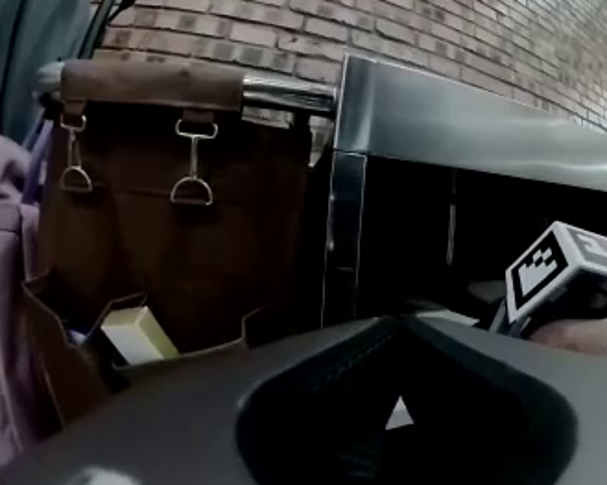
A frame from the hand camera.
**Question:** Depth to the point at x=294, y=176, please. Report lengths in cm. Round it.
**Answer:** 23 cm

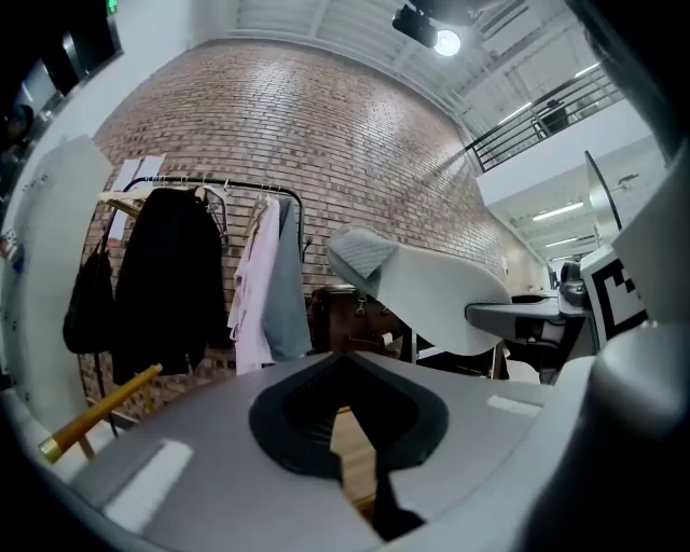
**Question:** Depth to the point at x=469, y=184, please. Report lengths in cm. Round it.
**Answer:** 216 cm

